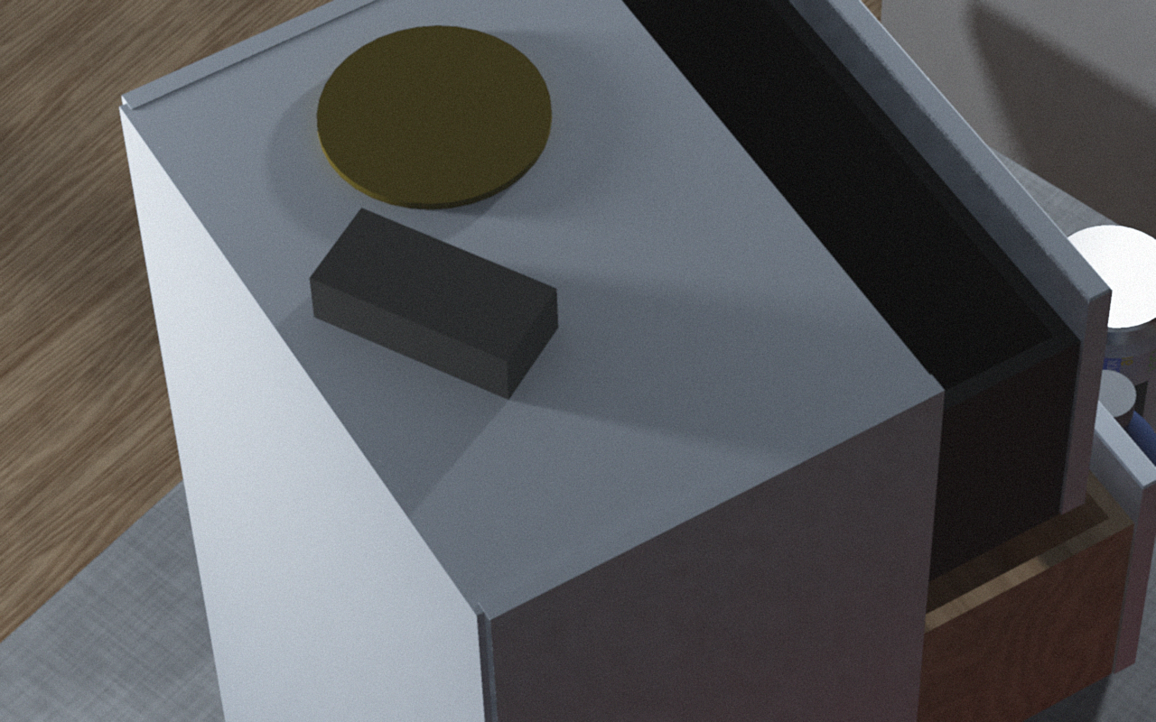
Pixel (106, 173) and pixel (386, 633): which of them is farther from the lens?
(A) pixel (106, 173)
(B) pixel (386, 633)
(A)
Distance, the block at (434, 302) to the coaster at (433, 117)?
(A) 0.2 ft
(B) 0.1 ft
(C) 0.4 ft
(C)
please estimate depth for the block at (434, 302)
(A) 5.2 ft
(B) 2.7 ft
(A)
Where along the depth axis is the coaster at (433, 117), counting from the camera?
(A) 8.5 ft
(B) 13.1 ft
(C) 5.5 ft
(C)
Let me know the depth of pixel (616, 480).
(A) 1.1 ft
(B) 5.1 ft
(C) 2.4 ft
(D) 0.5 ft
(B)
